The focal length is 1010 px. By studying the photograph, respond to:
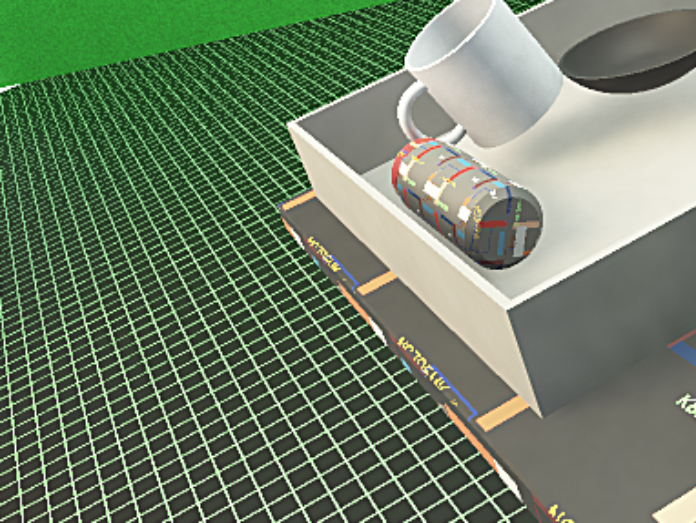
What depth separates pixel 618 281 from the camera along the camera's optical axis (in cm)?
54.0

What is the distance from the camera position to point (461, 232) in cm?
67.0

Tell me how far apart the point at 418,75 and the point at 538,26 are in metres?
0.203

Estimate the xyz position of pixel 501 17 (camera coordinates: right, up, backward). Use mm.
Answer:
(115, 183, -741)

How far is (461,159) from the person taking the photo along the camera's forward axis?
722mm

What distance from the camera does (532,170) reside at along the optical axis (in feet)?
2.617

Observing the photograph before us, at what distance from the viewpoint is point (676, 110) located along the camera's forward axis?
2.619ft

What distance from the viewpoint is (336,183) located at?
786mm

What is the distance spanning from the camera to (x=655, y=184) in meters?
0.714

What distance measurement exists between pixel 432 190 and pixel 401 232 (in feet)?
0.225

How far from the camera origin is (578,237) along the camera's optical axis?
2.267 feet

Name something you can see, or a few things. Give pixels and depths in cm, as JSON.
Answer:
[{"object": "jar", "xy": [469, 203], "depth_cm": 66.8}, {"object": "bowl", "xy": [644, 51], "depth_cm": 81.8}, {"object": "mug", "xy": [480, 71], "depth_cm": 74.2}]

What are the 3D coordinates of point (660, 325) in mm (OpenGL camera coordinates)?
(176, -36, -562)
